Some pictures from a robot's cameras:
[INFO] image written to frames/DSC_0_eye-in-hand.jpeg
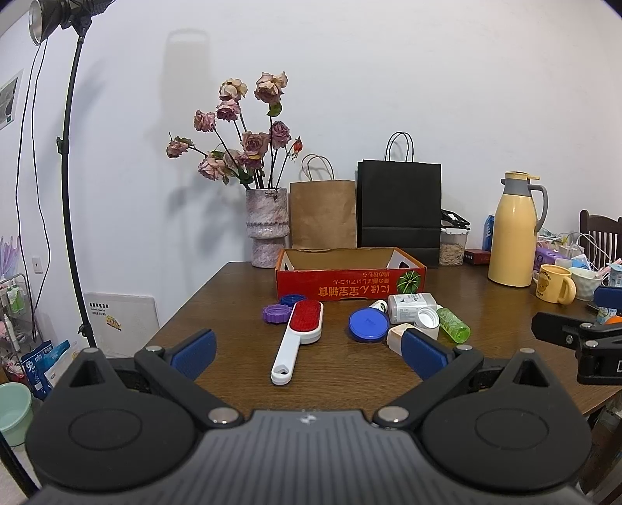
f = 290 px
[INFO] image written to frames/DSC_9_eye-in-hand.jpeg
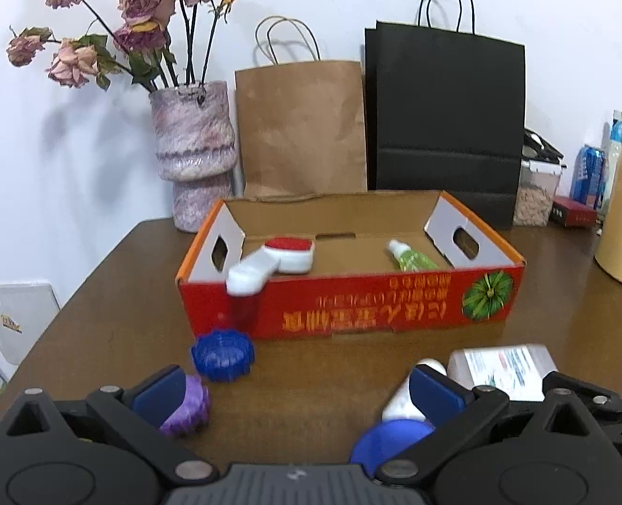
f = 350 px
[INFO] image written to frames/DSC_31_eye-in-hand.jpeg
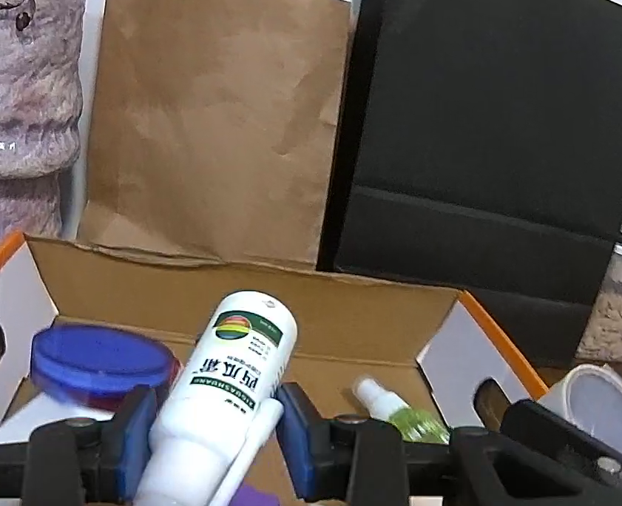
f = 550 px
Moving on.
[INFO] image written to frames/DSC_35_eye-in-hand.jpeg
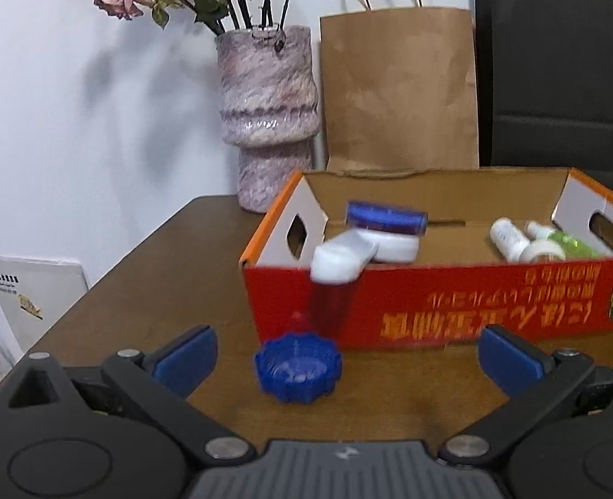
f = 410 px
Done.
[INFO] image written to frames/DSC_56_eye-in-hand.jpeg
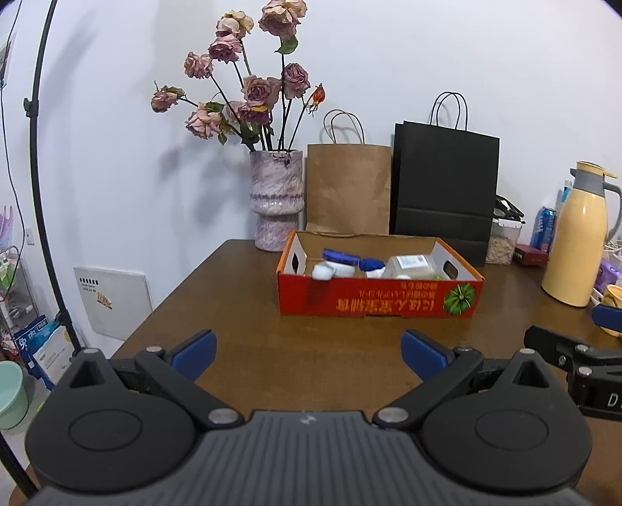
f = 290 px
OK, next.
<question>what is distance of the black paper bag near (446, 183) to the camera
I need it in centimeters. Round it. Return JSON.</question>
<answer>{"answer_cm": 60}</answer>
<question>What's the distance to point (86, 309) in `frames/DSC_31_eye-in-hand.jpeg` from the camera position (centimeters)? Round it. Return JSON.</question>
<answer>{"answer_cm": 37}</answer>
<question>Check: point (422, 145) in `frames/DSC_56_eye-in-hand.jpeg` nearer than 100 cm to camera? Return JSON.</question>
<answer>{"answer": true}</answer>
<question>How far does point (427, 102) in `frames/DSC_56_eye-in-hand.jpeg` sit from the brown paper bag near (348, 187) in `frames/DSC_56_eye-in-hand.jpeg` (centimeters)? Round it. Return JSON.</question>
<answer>{"answer_cm": 32}</answer>
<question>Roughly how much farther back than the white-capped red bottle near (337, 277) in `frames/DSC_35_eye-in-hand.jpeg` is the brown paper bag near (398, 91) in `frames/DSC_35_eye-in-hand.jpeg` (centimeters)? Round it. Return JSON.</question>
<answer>{"answer_cm": 28}</answer>
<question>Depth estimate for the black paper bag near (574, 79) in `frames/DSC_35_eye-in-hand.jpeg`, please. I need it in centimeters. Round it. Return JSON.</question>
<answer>{"answer_cm": 39}</answer>
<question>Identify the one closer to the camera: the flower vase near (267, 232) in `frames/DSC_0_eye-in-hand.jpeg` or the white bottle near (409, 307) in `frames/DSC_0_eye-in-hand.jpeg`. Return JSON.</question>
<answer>{"answer": "white bottle"}</answer>
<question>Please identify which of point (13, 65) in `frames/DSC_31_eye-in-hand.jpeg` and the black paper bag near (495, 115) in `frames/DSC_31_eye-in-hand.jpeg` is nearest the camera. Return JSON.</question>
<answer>{"answer": "point (13, 65) in `frames/DSC_31_eye-in-hand.jpeg`"}</answer>
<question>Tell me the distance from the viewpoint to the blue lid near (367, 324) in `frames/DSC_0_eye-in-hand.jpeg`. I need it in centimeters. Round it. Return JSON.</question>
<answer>{"answer_cm": 45}</answer>
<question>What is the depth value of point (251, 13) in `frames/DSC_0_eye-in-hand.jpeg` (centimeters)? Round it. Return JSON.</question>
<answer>{"answer_cm": 77}</answer>
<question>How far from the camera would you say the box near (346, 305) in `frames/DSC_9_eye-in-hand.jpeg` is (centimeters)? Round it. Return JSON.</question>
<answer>{"answer_cm": 30}</answer>
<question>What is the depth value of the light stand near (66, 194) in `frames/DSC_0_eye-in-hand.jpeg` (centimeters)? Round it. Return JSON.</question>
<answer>{"answer_cm": 60}</answer>
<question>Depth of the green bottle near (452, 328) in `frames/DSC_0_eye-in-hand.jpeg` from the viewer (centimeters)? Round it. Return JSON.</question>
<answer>{"answer_cm": 42}</answer>
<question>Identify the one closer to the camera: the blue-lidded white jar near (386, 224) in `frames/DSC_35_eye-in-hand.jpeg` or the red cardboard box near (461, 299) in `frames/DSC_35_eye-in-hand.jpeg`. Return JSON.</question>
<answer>{"answer": "red cardboard box"}</answer>
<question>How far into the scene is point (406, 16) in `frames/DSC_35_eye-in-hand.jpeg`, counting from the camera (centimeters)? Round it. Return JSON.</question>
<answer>{"answer_cm": 45}</answer>
